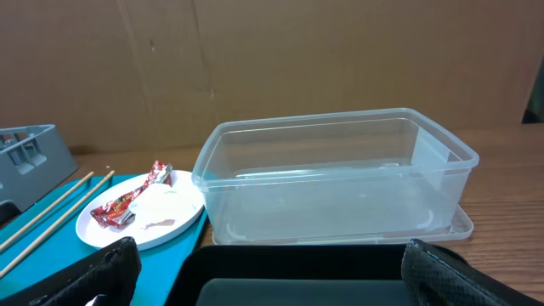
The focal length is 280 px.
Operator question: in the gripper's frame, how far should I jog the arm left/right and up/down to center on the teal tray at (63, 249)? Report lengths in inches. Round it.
11 to the left / 8 down

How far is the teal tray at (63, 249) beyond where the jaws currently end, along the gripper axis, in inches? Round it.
8

